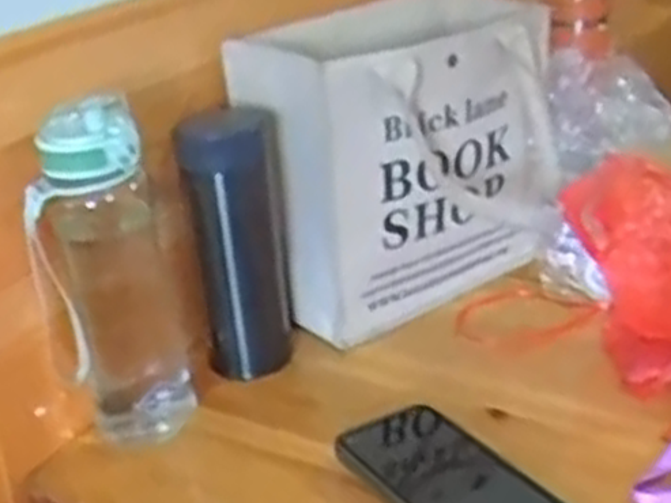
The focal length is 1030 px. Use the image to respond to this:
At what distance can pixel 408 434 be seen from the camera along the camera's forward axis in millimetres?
867

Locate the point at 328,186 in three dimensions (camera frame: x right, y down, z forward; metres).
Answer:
(-0.005, -0.048, 0.755)

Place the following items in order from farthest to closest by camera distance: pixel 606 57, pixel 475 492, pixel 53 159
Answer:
pixel 606 57
pixel 475 492
pixel 53 159

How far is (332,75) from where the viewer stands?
2.338 feet

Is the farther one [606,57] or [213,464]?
[606,57]

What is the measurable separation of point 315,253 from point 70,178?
8.68 inches

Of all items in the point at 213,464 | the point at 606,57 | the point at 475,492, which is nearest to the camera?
the point at 213,464

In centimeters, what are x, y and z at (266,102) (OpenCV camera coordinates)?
(-5.2, -11.2, 77.0)

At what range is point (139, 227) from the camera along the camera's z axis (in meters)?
0.674

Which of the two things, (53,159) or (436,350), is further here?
(436,350)

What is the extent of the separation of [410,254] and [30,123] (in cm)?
31.2

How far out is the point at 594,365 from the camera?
0.738 m

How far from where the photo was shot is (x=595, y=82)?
103.4cm

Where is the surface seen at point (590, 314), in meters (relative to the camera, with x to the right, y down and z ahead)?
(0.200, 0.050, 0.800)

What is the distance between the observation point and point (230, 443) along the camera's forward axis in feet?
2.318

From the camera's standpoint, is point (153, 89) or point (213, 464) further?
point (153, 89)

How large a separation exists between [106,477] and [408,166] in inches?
12.10

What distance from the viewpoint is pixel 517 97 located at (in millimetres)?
804

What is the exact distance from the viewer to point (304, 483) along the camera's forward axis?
2.118 feet

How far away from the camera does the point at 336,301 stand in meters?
0.787

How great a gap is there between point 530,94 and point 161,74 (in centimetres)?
28.8

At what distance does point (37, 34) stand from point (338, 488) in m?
0.329

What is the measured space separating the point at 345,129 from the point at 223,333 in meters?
0.177
